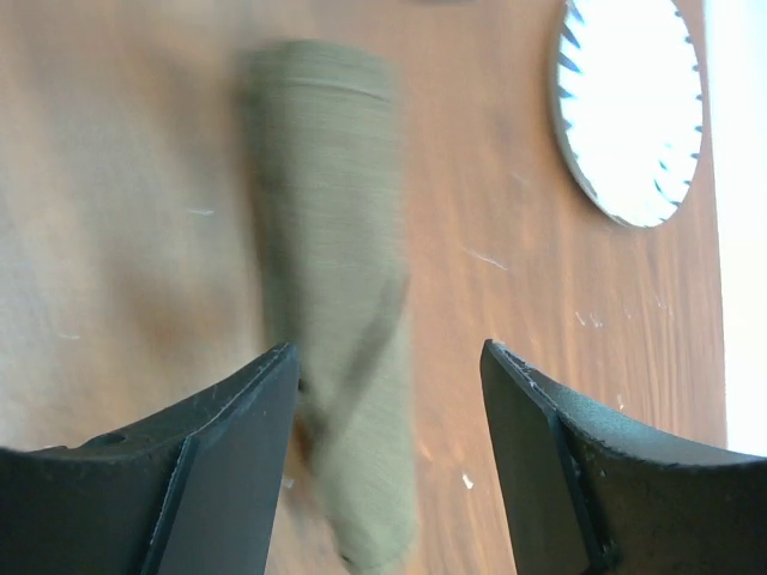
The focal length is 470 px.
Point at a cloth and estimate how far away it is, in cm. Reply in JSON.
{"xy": [320, 107], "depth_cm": 21.0}
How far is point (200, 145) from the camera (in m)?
0.22
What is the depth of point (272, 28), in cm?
23.5
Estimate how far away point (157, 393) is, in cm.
21.8
